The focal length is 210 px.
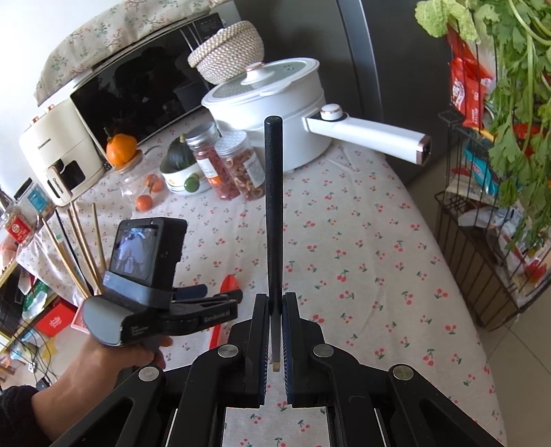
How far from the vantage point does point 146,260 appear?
0.615ft

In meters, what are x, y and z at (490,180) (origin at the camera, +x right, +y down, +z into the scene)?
(0.319, -0.077, 0.275)

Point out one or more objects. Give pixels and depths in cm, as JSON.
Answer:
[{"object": "white pot", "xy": [268, 103], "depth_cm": 37.1}, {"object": "thin black stick", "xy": [273, 206], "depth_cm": 9.1}]

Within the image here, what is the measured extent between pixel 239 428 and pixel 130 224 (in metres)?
0.247

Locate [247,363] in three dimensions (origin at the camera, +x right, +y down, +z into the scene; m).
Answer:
(-0.009, 0.043, 0.074)

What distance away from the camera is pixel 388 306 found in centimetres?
26.6

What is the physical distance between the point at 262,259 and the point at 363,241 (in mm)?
149

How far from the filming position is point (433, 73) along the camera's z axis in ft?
1.815

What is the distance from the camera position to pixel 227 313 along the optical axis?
0.761 ft

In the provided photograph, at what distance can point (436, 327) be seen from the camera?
22.4 cm

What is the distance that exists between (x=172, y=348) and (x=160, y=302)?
17.7 cm

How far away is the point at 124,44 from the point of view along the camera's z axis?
411 mm

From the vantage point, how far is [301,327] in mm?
90

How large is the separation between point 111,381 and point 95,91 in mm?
655

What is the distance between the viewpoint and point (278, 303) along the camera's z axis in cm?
11.4

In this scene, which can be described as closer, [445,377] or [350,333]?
[445,377]

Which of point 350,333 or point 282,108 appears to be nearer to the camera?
point 350,333

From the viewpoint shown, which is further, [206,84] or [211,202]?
[206,84]
